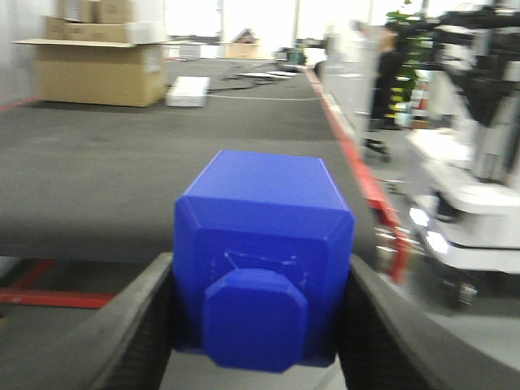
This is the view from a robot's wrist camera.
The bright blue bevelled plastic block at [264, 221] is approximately 4cm in width.
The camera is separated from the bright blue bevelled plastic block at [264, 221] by 10cm.
